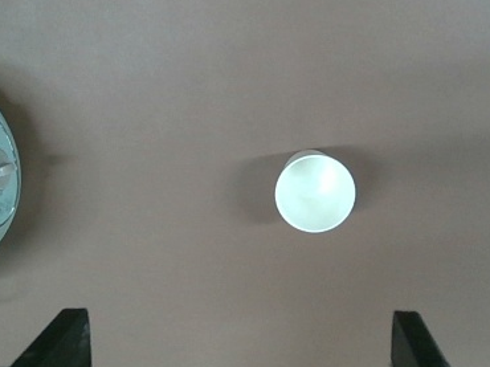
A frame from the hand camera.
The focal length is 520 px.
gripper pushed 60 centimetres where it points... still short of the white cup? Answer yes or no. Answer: No.
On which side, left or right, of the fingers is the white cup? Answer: right
